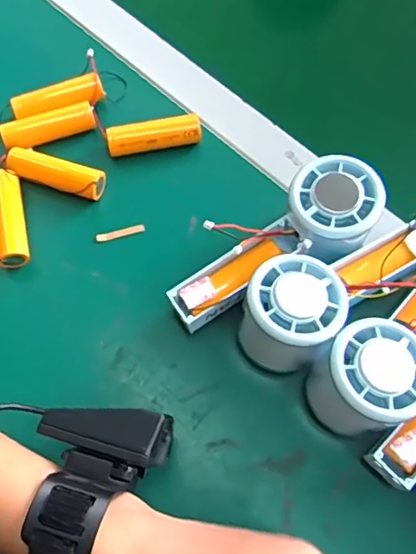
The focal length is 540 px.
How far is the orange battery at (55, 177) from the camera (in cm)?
40.3
